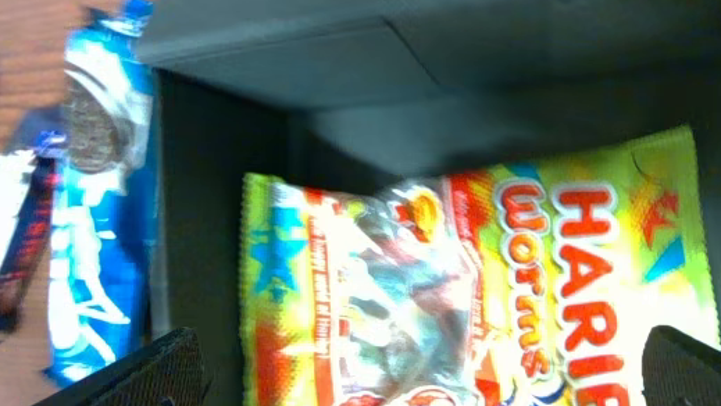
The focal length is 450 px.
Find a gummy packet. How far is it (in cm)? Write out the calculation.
Location: (454, 301)
Opposite edges: (242, 334), (711, 284)
Apparent span = √((711 - 242)² + (334 - 284)²) = 472 px
Real span ≈ 16.8 cm
Depth = focal length × real span / apparent span = 450 × 16.8 / 472 = 16.0 cm
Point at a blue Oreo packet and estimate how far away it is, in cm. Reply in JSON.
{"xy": [106, 192], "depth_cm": 19.4}
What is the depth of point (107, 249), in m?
0.20
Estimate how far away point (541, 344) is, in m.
0.16
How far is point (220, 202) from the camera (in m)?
0.16
